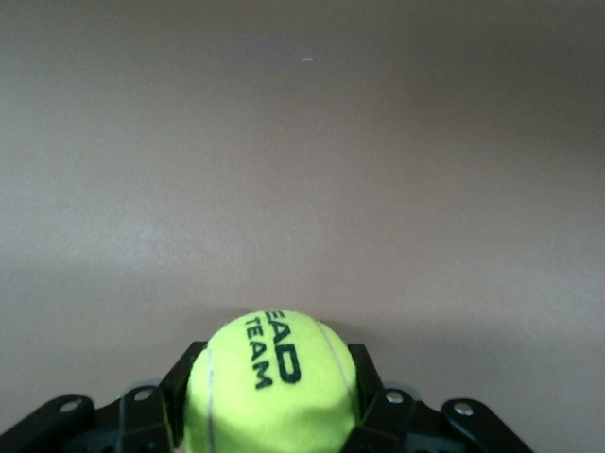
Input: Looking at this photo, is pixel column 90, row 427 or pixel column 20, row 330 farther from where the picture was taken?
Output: Pixel column 20, row 330
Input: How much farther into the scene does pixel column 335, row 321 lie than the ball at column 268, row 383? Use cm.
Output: 6.1 centimetres
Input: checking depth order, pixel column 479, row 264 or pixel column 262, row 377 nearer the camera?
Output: Pixel column 262, row 377
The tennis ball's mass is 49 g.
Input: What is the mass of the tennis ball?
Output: The tennis ball's mass is 49 g.
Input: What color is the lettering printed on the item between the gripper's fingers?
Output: The lettering is black.
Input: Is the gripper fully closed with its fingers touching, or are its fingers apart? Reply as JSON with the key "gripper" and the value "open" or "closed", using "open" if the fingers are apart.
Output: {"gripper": "open"}
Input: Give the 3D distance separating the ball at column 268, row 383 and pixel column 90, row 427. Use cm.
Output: 5.1 centimetres
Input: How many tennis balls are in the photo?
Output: One tennis ball
